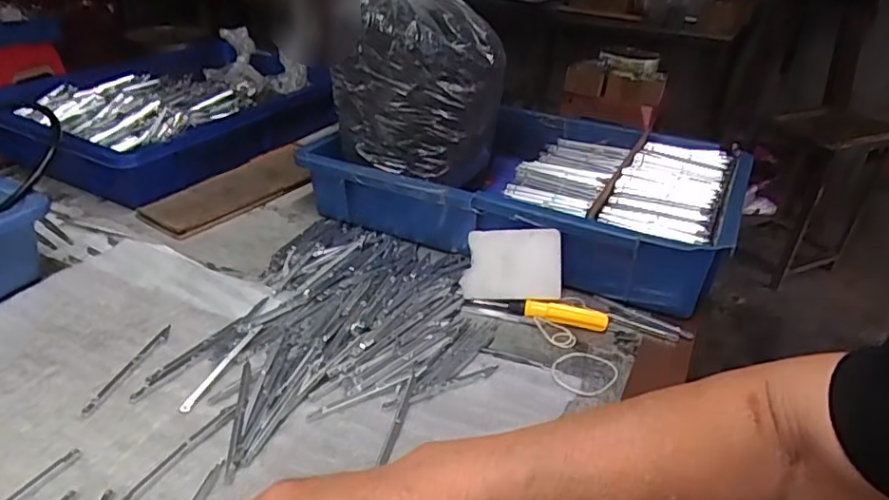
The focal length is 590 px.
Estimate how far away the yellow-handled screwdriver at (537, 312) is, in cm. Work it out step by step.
Edge pixels: (465, 300), (608, 326)
Physical span across the line of sight ≈ 12.5 cm
Span in pixels = √((608 − 465)² + (326 − 300)²) = 145 px
Depth = focal length × physical span / span in pixels = 590 × 12.5 / 145 = 50.9 cm
